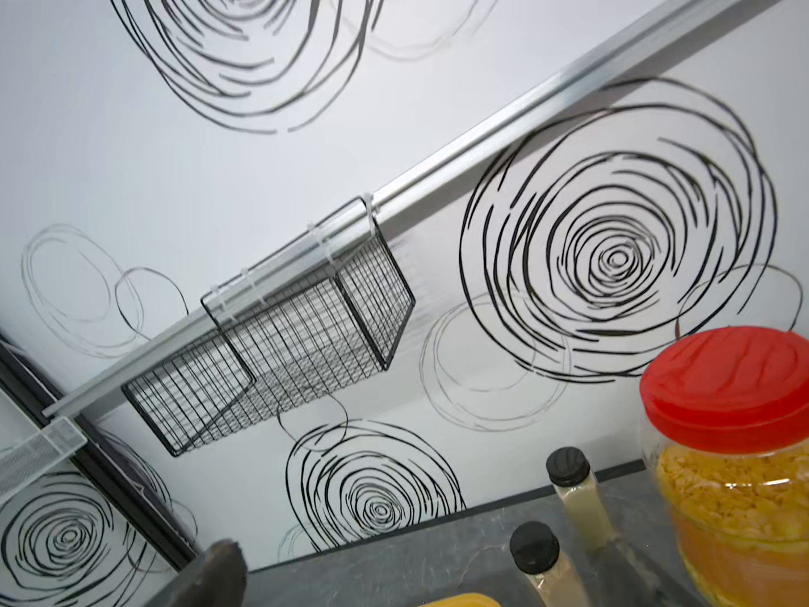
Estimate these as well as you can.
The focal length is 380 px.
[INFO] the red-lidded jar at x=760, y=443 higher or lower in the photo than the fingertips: Higher.
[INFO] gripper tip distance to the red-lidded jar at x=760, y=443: 9.7 inches.
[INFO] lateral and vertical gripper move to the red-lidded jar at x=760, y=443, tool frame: 8.0 inches to the right / 2.6 inches down.
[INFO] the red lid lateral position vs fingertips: 7.9 inches to the right.
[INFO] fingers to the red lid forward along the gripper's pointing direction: 5.6 inches.
